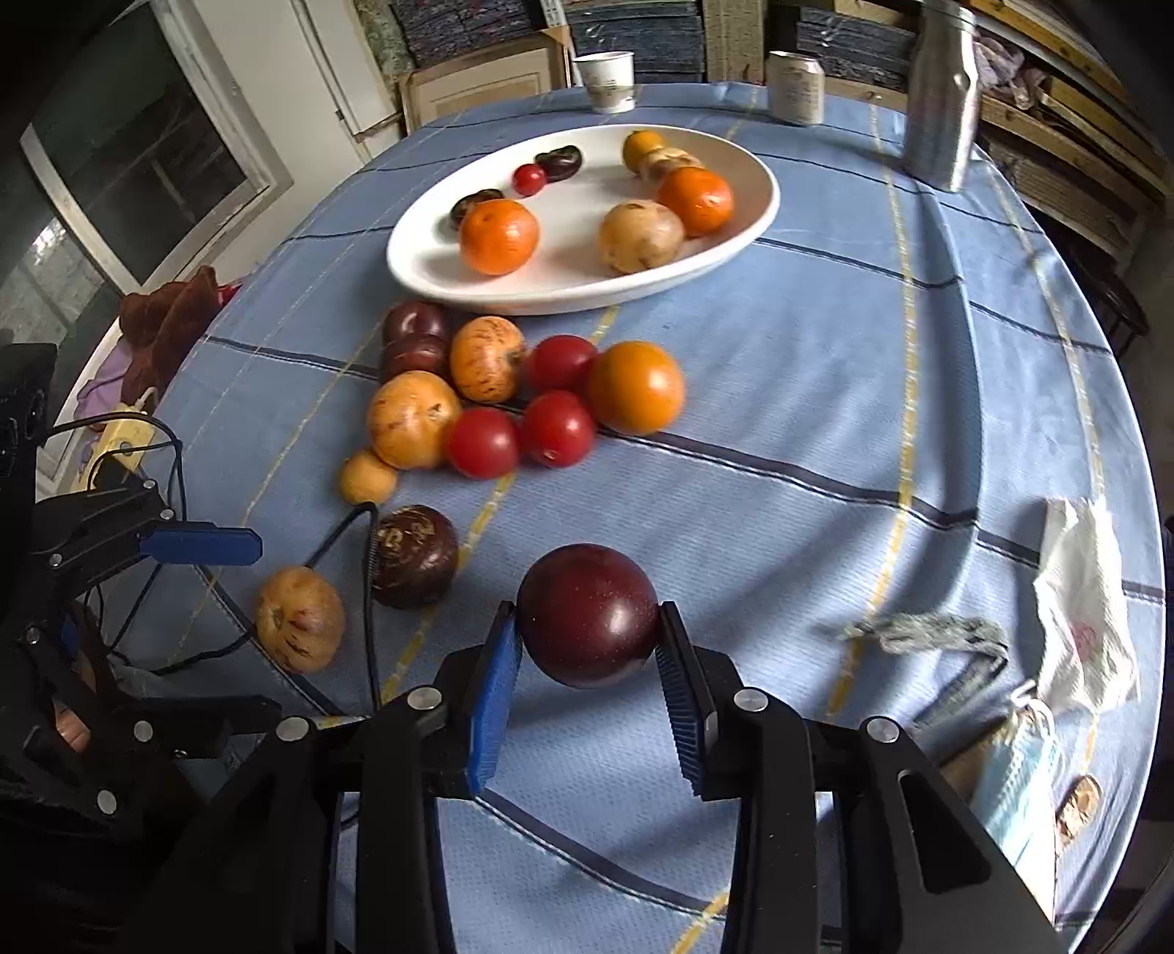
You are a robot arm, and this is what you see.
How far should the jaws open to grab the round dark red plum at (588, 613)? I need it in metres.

around 0.036 m

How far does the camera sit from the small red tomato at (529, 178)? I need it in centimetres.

around 27.8 cm

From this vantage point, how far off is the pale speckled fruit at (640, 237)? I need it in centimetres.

around 19.6 cm

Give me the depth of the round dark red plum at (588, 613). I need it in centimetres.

around 10.4 cm

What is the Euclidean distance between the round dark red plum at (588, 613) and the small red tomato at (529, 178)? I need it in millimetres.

around 325 mm

